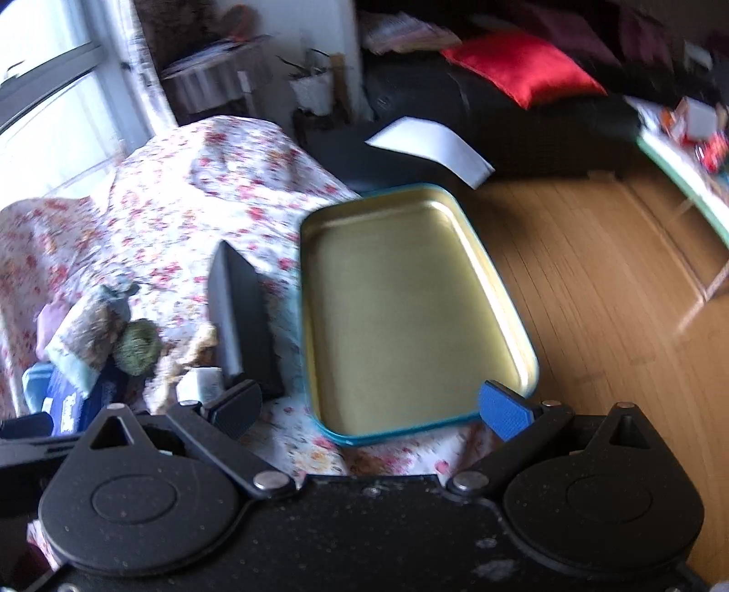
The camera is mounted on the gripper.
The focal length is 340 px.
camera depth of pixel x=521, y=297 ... 0.767 m
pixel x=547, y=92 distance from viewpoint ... 0.752 m
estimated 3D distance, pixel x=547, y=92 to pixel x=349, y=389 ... 0.970 m
